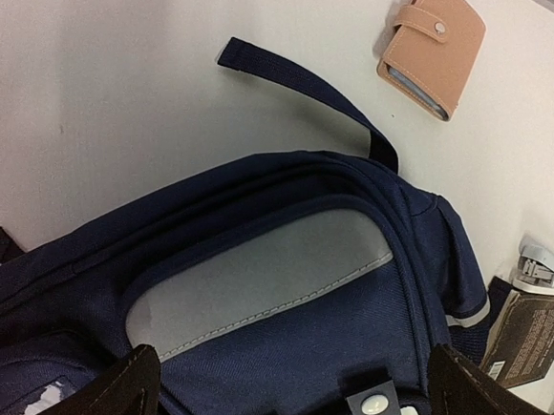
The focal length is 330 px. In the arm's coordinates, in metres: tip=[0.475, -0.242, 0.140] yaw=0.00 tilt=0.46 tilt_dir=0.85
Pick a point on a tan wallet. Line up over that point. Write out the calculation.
Tan wallet: pixel (432, 44)
Spot straight below the gripper: (274, 322)
Offset right in the image ≈ 0.145 m
Offset up in the image ≈ 0.159 m
Image right, in the arm's axes = (cos(yaw), sin(yaw)) = (cos(0.00), sin(0.00)) = (1.000, 0.000)
Image up, in the arm's axes = (-sin(yaw), cos(yaw)) = (0.000, 1.000)
Move = offset right × image right + offset up × image up = 0.145 × (1.000, 0.000) + 0.159 × (0.000, 1.000) = (0.145, 0.159) m
Goal = tip + move = (0.475, -0.242) + (0.145, 0.159) = (0.620, -0.083) m
Length of the move = √(0.145² + 0.159²) = 0.215 m
Lined up already (within 0.02 m)? 0.215 ≥ 0.02, so no
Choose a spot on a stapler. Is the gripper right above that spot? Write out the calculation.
Stapler: pixel (544, 266)
Spot straight below the gripper: (274, 322)
Offset right in the image ≈ 0.327 m
Offset up in the image ≈ -0.046 m, after correcting for the viewing angle (in raw pixels, the point is above the landing spot)
Image right, in the arm's axes = (cos(yaw), sin(yaw)) = (cos(0.00), sin(0.00)) = (1.000, 0.000)
Image up, in the arm's axes = (-sin(yaw), cos(yaw)) = (0.000, 1.000)
Move = offset right × image right + offset up × image up = 0.327 × (1.000, 0.000) + (-0.046) × (0.000, 1.000) = (0.327, -0.046) m
Goal = tip + move = (0.475, -0.242) + (0.327, -0.046) = (0.802, -0.288) m
Length of the move = √(0.327² + (-0.046)²) = 0.330 m
Lined up (within 0.02 m)? 0.330 ≥ 0.02, so no
